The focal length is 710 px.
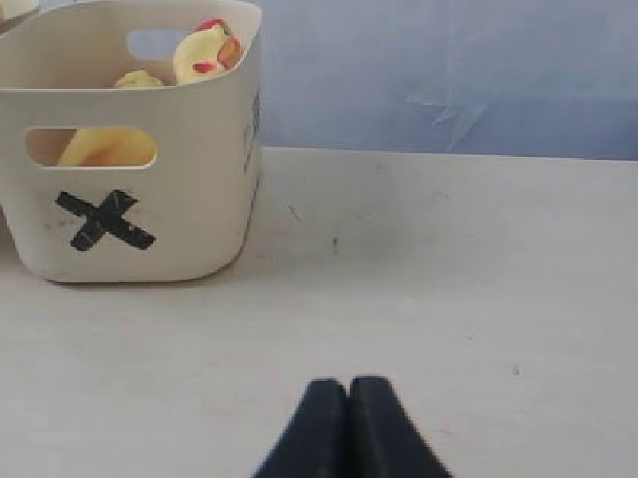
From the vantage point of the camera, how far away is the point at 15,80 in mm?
531

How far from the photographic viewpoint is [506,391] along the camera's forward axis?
0.397 m

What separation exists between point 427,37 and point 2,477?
0.592m

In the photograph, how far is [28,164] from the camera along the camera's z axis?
44.6 centimetres

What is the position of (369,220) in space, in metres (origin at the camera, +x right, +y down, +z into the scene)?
(0.041, -0.015, 0.580)

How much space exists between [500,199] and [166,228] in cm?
28.8

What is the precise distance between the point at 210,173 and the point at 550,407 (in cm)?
25.0

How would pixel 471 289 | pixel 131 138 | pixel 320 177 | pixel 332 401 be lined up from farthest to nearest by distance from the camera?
pixel 320 177 → pixel 131 138 → pixel 471 289 → pixel 332 401

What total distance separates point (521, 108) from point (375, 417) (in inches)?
29.04

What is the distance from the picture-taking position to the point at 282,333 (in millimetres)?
449

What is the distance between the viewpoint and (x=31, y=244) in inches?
19.09

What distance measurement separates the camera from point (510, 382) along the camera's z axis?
15.85 inches

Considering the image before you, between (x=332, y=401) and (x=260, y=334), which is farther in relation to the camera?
(x=260, y=334)

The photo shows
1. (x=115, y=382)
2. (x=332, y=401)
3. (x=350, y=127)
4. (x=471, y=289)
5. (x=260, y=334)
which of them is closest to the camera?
(x=332, y=401)

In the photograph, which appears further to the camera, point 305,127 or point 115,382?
point 305,127

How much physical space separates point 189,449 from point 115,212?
16.9 cm

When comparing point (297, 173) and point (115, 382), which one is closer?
point (115, 382)

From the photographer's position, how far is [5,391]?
411 millimetres

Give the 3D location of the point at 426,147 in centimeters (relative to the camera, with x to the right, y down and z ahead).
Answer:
(12.6, -10.7, 83.4)

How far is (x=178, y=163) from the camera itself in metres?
0.446

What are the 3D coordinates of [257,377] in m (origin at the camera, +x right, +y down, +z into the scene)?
(-0.035, 0.080, 0.414)

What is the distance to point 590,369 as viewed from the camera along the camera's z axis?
410 millimetres

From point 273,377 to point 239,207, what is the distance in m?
0.145
